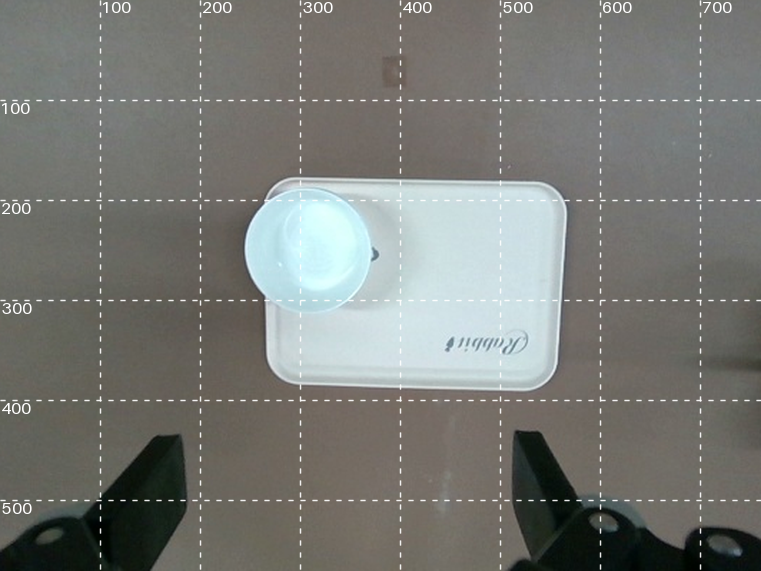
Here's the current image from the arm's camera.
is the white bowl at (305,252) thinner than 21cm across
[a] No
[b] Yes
[b] Yes
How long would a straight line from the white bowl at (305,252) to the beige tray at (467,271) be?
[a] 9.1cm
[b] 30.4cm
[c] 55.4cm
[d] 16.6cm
[d] 16.6cm
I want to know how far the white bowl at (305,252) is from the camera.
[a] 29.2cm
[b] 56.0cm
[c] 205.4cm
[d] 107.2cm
[b] 56.0cm
